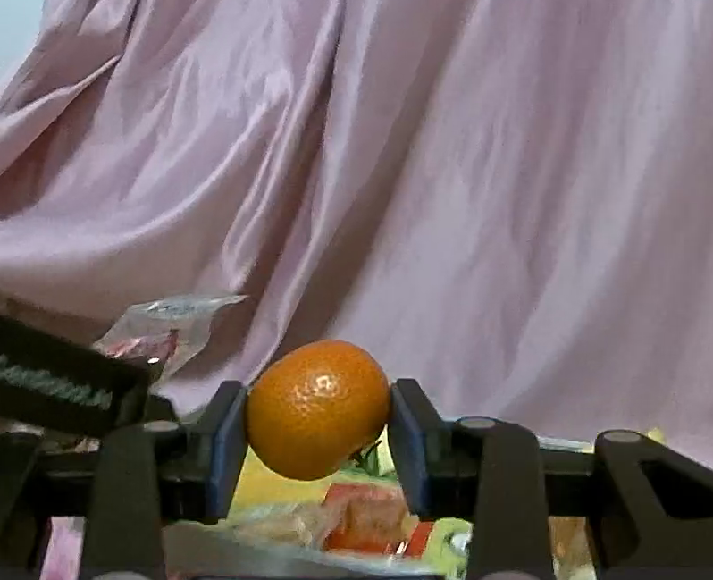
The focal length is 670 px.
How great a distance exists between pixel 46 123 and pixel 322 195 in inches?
10.56

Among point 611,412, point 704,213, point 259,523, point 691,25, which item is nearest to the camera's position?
point 259,523

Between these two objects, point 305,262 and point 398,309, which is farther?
point 398,309

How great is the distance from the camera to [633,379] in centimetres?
60.0

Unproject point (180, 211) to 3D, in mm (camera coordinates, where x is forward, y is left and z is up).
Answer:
(498, 136, 60)

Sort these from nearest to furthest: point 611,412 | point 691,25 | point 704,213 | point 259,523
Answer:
point 259,523 → point 691,25 → point 704,213 → point 611,412

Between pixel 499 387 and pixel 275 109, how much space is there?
0.330 m

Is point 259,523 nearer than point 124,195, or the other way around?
point 259,523

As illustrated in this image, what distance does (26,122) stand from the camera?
1.742 feet

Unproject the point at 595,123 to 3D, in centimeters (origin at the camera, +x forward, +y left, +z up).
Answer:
(56.2, -21.9, 14.8)

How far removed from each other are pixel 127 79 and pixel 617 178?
1.521 feet

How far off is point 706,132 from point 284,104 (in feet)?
1.288

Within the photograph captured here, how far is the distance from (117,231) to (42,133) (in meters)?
0.193

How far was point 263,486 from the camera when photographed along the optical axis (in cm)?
45.8

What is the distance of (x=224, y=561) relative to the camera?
31.8 centimetres

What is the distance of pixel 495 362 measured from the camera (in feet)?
2.017

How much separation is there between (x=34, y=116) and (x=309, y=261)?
285 millimetres

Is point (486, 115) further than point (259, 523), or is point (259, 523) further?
point (486, 115)

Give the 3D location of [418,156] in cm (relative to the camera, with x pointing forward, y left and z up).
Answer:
(65.5, -6.3, 13.3)

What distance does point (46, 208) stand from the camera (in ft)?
1.923

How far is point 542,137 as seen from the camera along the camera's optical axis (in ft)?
1.986

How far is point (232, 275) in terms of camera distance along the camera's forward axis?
1.796ft

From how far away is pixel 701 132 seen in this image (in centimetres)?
53.4
